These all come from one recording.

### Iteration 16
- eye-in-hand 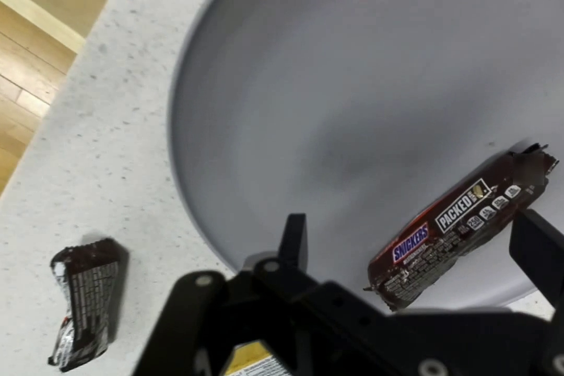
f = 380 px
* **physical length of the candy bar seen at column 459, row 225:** 5.1 inches

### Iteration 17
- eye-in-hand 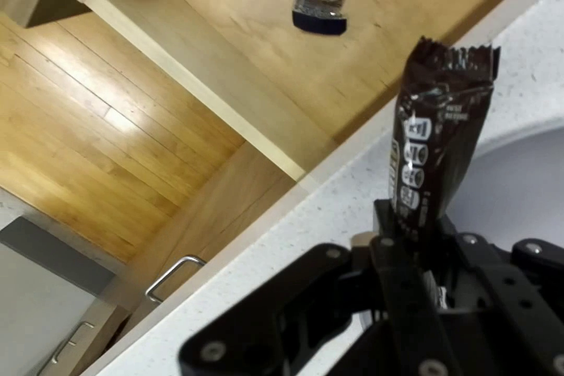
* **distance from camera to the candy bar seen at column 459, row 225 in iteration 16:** 8.5 inches
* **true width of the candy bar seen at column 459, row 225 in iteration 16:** 1.4 inches
